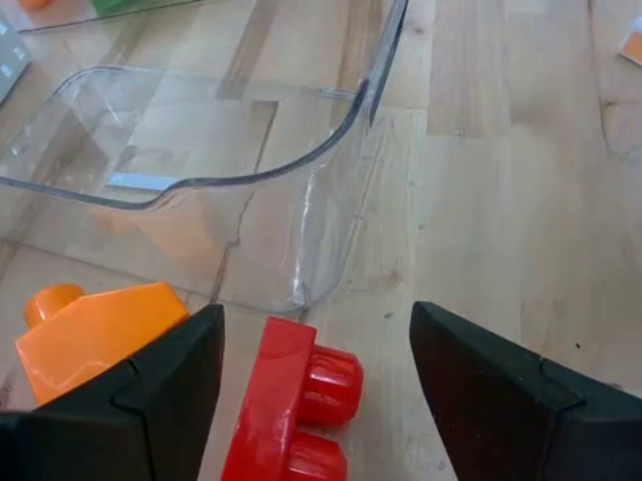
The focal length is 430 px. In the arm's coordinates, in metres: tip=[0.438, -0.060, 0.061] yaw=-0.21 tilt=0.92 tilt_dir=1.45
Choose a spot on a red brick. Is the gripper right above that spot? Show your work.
Red brick: pixel (297, 404)
Going straight down, the gripper lands at: (328, 375)
Offset right in the image ≈ -0.010 m
Offset up in the image ≈ -0.010 m
Image right, in the arm's axes = (cos(yaw), sin(yaw)) = (cos(-0.21), sin(-0.21)) = (0.978, -0.208)
Image up, in the arm's axes = (-sin(yaw), cos(yaw)) = (0.208, 0.978)
Move = offset right × image right + offset up × image up = -0.010 × (0.978, -0.208) + (-0.010) × (0.208, 0.978) = (-0.012, -0.008) m
Target = tip + move = (0.438, -0.060) + (-0.012, -0.008) = (0.426, -0.068) m
Distance to move = √((-0.012)² + (-0.008)²) = 0.014 m
Lined up (within 0.02 m)? 0.014 < 0.02, so yes
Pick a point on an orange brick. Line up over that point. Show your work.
Orange brick: pixel (100, 333)
Going straight down, the gripper lands at: (328, 375)
Offset right in the image ≈ -0.087 m
Offset up in the image ≈ 0.019 m
Image right, in the arm's axes = (cos(yaw), sin(yaw)) = (cos(-0.21), sin(-0.21)) = (0.978, -0.208)
Image up, in the arm's axes = (-sin(yaw), cos(yaw)) = (0.208, 0.978)
Move = offset right × image right + offset up × image up = -0.087 × (0.978, -0.208) + 0.019 × (0.208, 0.978) = (-0.081, 0.037) m
Target = tip + move = (0.438, -0.060) + (-0.081, 0.037) = (0.357, -0.023) m
Distance to move = √((-0.081)² + 0.037²) = 0.089 m
Already lined up (within 0.02 m)? 0.089 ≥ 0.02, so no
